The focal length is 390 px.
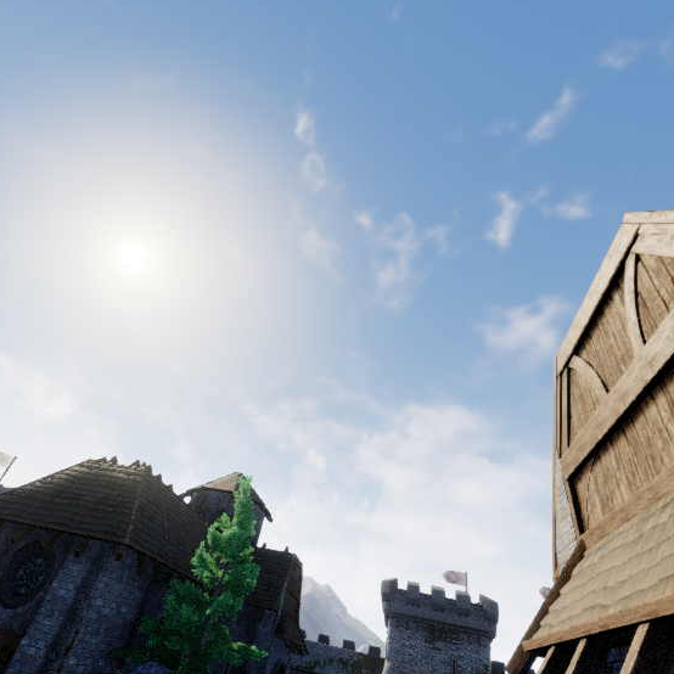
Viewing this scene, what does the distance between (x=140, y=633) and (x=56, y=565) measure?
4152 millimetres

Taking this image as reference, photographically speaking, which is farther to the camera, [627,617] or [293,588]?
[293,588]

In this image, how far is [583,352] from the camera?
21.1ft

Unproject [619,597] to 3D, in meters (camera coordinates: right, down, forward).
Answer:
(2.59, 2.41, 3.76)

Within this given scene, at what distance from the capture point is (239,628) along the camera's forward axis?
69.1 ft

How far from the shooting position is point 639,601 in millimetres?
3332

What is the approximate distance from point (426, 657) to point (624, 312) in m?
47.2

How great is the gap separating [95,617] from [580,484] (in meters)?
14.6

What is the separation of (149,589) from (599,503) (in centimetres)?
1608

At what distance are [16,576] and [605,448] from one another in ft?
59.0

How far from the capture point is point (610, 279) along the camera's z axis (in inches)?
216

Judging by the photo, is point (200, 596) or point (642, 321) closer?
point (642, 321)

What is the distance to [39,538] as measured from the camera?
13.4 meters

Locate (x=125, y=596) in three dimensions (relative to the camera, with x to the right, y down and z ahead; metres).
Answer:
(-7.60, 9.28, 13.48)

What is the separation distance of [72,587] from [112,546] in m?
1.46

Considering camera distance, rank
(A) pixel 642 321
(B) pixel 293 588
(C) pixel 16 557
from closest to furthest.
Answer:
1. (A) pixel 642 321
2. (C) pixel 16 557
3. (B) pixel 293 588

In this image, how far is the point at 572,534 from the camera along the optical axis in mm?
6232

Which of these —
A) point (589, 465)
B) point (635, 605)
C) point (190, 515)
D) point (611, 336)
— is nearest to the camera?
point (635, 605)

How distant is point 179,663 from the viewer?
1310 centimetres

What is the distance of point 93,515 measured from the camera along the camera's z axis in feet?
45.1

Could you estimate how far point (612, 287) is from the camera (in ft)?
18.3

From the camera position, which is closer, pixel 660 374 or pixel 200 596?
pixel 660 374

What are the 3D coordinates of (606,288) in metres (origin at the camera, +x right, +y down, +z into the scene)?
(3.69, -0.66, 5.60)
